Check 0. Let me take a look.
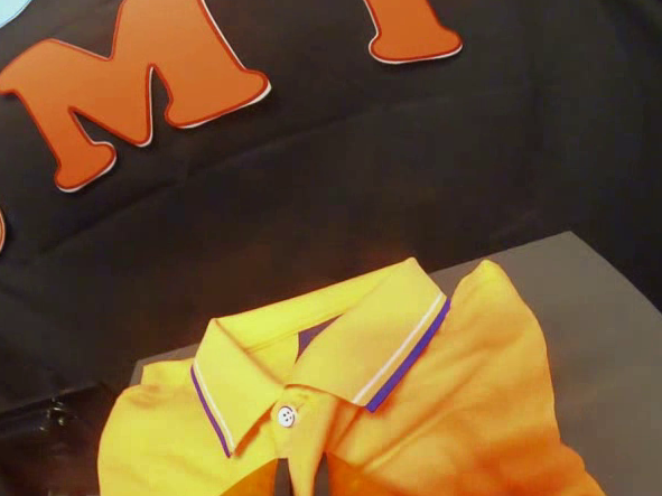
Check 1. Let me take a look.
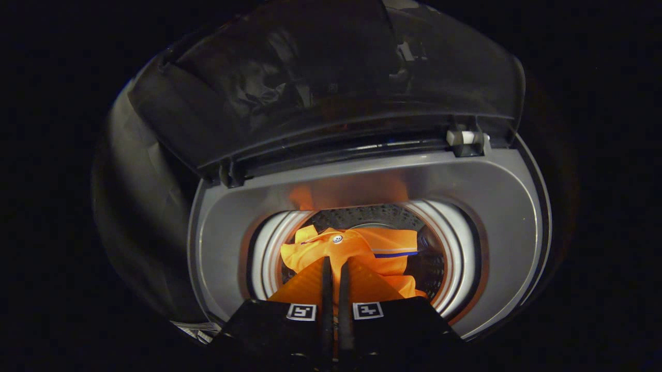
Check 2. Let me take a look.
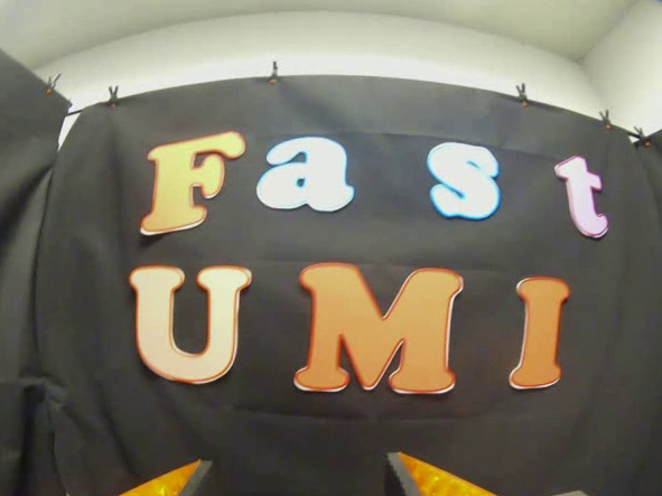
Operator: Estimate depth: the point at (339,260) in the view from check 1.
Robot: 13.2 centimetres.
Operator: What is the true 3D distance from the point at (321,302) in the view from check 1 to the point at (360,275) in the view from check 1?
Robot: 4.0 centimetres.
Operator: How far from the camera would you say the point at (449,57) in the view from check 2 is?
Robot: 115.4 centimetres.
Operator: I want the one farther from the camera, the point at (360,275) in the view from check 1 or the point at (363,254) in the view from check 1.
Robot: The point at (363,254) in the view from check 1.
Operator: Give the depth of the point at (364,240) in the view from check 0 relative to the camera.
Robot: 65.3 centimetres.
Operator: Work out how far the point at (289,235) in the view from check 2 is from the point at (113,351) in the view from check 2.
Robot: 59.6 centimetres.
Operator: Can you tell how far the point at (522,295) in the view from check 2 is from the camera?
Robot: 82.6 centimetres.
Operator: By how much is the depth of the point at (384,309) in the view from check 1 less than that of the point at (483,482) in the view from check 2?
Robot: 62.4 centimetres.
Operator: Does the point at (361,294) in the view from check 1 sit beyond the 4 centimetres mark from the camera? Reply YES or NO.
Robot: YES.
